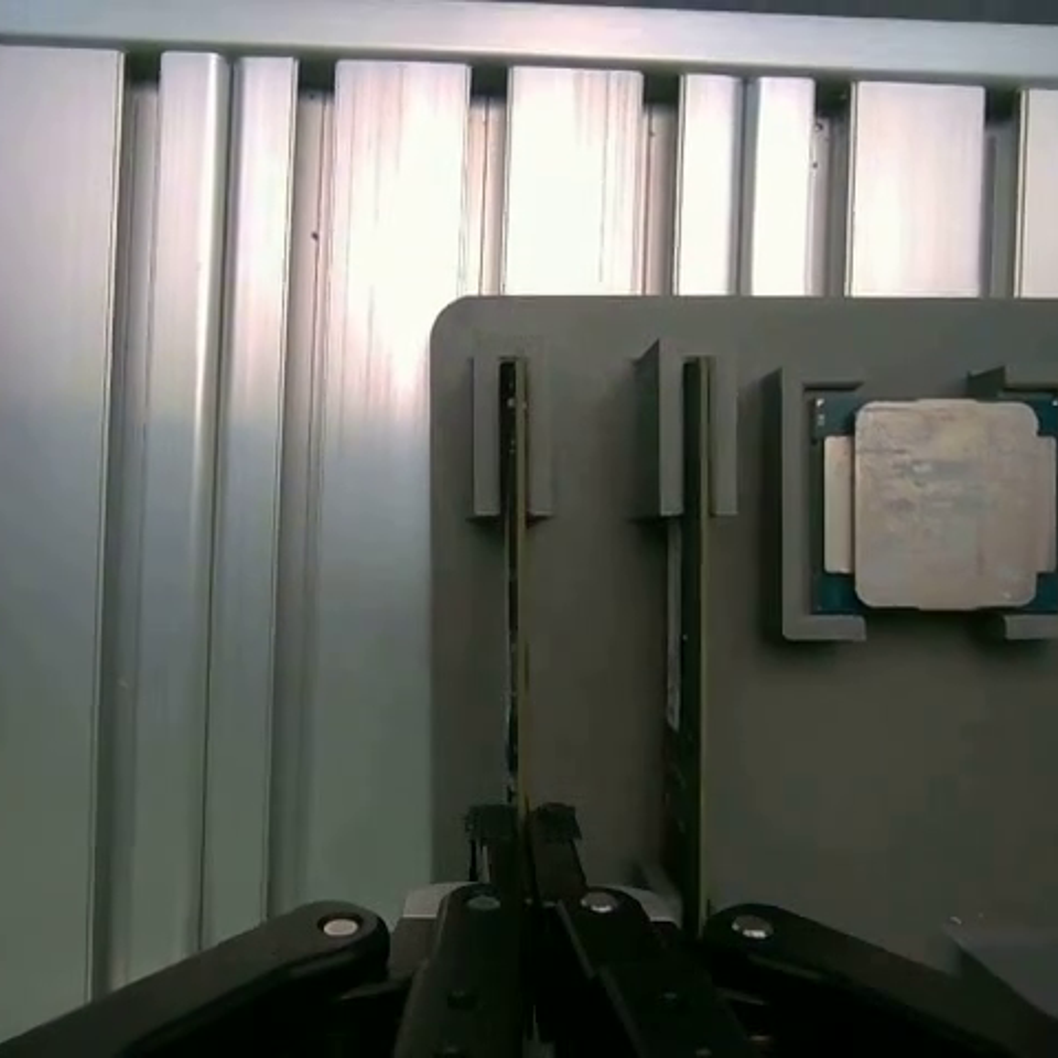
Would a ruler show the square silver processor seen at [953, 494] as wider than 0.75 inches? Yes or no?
Yes
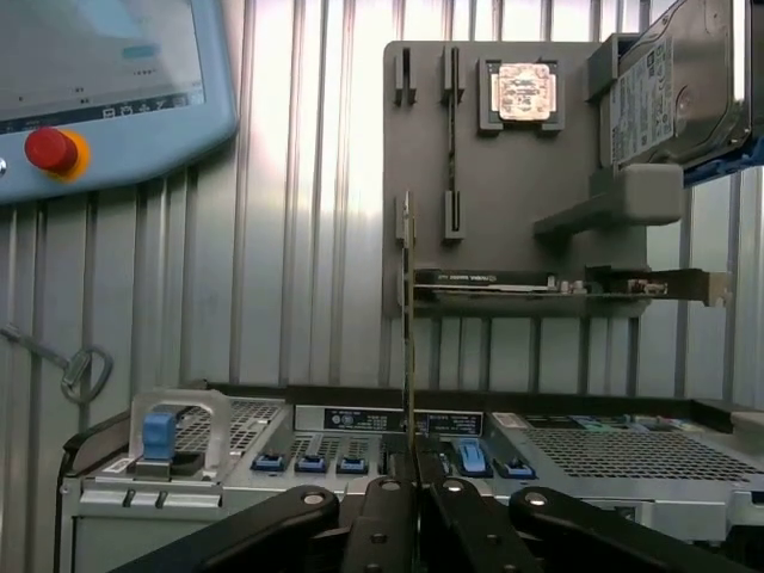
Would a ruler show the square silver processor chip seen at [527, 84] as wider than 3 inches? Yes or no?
No
